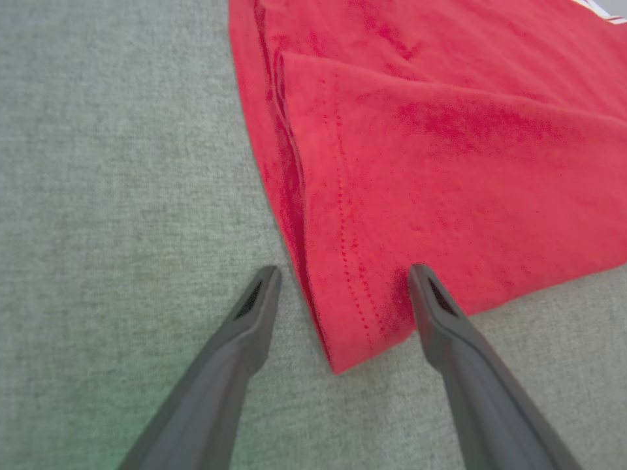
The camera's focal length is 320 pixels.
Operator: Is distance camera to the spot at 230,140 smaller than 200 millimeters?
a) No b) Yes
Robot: b)
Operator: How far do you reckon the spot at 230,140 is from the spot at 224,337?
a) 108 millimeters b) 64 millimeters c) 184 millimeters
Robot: b)
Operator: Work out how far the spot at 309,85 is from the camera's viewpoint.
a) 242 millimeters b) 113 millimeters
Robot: b)
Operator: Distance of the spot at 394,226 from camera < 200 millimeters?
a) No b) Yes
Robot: b)
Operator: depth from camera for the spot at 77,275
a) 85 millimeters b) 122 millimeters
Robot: a)
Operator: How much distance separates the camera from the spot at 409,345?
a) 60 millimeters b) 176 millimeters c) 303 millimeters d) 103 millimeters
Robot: d)
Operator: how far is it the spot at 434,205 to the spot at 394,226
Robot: 21 millimeters.
